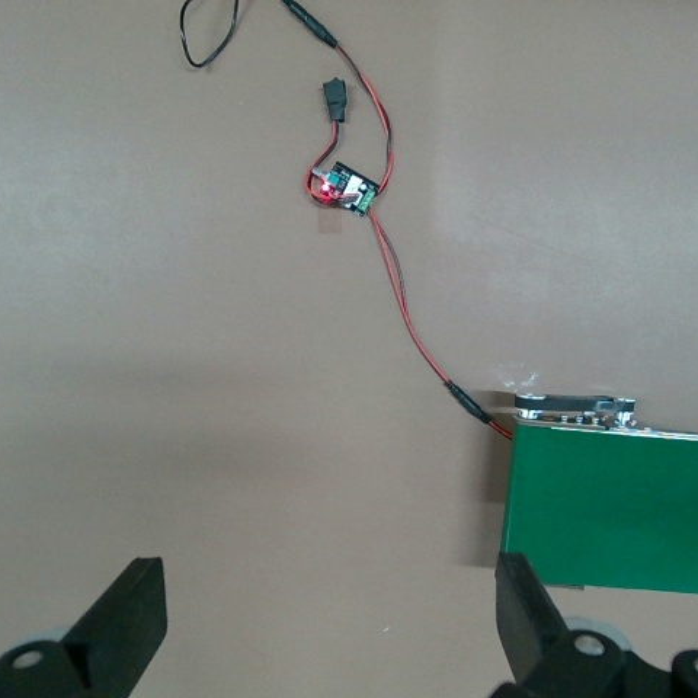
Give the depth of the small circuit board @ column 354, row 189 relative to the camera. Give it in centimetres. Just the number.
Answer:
54.9
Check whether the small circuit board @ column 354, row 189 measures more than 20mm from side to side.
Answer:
Yes.
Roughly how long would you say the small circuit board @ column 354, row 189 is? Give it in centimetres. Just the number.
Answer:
5.1
